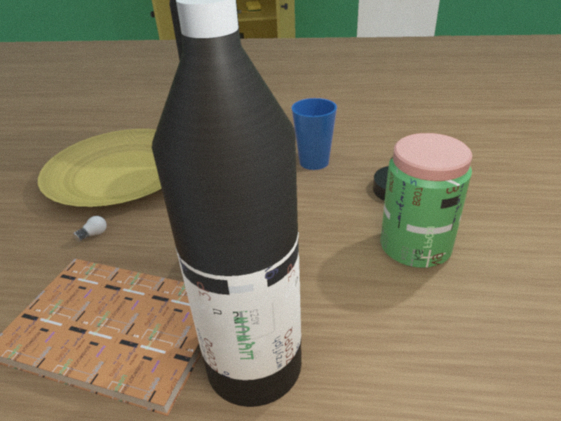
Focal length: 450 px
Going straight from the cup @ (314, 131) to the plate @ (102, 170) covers 34cm.
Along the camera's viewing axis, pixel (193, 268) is 29cm out.
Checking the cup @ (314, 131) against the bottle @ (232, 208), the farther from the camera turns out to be the cup.
